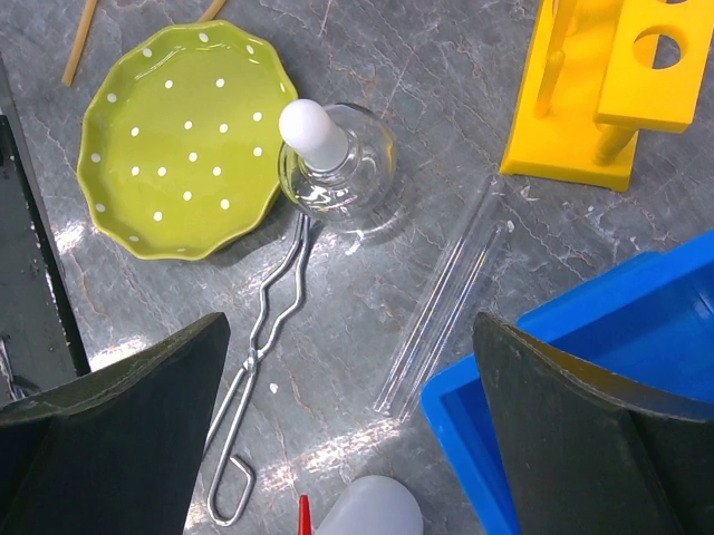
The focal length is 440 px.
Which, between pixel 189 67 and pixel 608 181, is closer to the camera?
pixel 608 181

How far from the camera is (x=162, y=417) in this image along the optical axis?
0.101m

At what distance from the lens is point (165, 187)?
1.155 ft

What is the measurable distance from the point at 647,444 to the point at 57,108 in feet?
1.636

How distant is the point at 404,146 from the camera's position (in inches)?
12.49

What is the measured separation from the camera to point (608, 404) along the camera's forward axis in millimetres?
74

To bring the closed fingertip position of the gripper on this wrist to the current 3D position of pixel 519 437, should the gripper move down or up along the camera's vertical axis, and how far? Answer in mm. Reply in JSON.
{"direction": "down", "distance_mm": 22}

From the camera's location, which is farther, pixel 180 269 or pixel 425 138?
pixel 180 269

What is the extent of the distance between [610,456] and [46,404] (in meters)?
0.098

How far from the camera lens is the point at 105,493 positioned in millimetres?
78

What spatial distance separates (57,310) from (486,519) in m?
0.374

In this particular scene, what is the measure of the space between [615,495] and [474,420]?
214mm

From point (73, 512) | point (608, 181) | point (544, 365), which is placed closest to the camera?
point (73, 512)

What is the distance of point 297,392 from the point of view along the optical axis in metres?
0.316

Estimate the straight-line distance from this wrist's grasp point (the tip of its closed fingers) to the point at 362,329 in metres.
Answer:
0.163

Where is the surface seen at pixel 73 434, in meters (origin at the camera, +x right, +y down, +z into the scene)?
(-0.045, 0.026, 0.069)

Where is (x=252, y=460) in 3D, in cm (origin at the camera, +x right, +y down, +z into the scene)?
(-7.5, 14.1, 31.9)

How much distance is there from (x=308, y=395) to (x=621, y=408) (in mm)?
264

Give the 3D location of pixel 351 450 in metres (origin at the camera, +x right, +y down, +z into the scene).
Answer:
(-0.002, 0.127, 0.302)

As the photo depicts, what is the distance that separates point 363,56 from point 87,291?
301mm

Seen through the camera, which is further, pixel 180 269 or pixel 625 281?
pixel 180 269

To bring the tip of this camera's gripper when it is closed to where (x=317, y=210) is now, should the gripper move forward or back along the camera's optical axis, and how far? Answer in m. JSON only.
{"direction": "forward", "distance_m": 0.125}

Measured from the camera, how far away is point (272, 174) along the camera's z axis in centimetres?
32.9

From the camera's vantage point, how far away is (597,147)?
0.264 meters

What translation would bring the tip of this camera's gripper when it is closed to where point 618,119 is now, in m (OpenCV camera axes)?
(0.126, -0.091, 0.054)

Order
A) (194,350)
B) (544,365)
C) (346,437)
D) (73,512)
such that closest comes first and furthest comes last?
(73,512), (544,365), (194,350), (346,437)

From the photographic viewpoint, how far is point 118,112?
37.0cm
